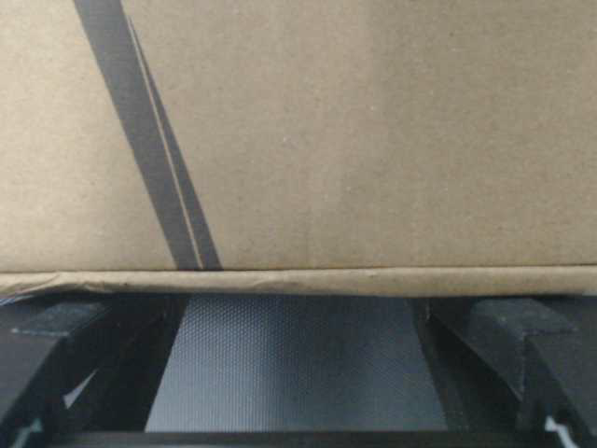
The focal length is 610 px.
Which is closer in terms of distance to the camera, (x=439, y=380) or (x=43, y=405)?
(x=43, y=405)

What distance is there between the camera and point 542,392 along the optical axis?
0.270 ft

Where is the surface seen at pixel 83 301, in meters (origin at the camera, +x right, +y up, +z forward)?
(-0.036, -0.012, 0.103)

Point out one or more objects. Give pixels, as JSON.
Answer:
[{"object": "box", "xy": [373, 122]}]

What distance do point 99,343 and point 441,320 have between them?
0.223 feet

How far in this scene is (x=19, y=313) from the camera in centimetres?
9.6

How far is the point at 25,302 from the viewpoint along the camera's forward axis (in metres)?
0.100

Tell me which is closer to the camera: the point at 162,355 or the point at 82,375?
the point at 82,375

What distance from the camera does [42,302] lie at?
10.1 cm

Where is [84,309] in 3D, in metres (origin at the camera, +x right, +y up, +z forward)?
(-0.034, -0.012, 0.099)

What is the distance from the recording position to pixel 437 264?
95 millimetres

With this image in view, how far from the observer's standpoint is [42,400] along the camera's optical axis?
0.260 feet

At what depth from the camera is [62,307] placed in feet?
0.326

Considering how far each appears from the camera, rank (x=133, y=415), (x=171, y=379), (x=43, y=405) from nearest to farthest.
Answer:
1. (x=43, y=405)
2. (x=133, y=415)
3. (x=171, y=379)

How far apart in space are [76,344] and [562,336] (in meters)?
0.070

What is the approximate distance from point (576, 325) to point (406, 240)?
0.092 ft

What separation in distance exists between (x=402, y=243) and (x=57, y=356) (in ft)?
0.172

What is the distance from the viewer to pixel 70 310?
98mm
